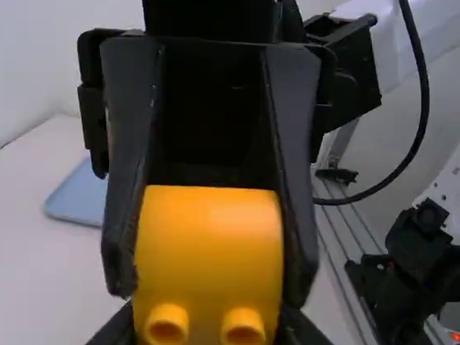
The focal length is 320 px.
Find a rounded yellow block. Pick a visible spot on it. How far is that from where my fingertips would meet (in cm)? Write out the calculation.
Where the fingertips would meet: pixel (207, 307), depth ≈ 9.5 cm
Rounded yellow block: pixel (209, 245), depth ≈ 6.6 cm
Ahead = object depth - fingertip depth = 6.6 - 9.5 = -2.9 cm
Right of the fingertips ≈ 0.0 cm
Down from the fingertips ≈ -2.3 cm
Distance = √(ahead² + right² + down²) = √((-2.9)² + 0.0² + (-2.3)²) = 3.7 cm
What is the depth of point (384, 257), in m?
0.508
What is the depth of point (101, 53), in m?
0.099
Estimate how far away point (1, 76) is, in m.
0.641
